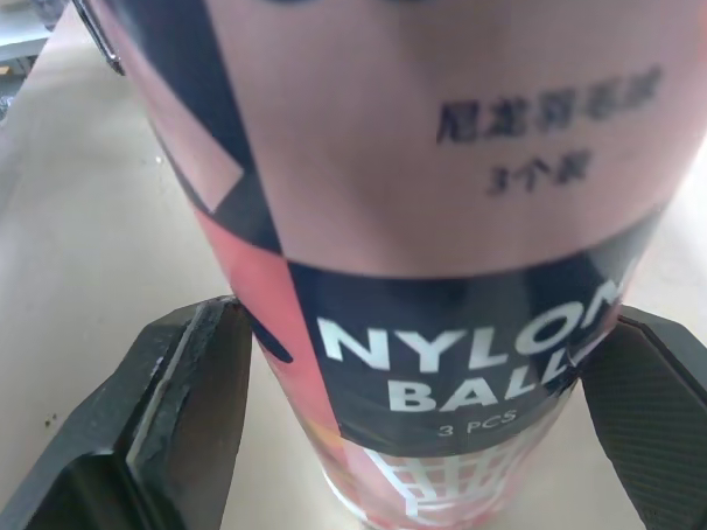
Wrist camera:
> which is deeper the spot at pixel (236, 320) or the spot at pixel (152, 168)
The spot at pixel (152, 168)
> Is the spot at pixel (23, 278) at a shallower depth than the spot at pixel (166, 348)? Answer yes or no.
No
> Has the spot at pixel (641, 467) got more than 50 mm of space between it and the camera? Answer yes or no.
Yes
> What distance is there between the spot at pixel (151, 444) and the spot at pixel (152, 168)?
187 mm
> Find the depth of the spot at pixel (698, 488).
59 mm
> What is the depth value of the spot at pixel (151, 444)?
55 mm
> Distance, the spot at pixel (23, 278) to the spot at pixel (698, 488)?
210 mm
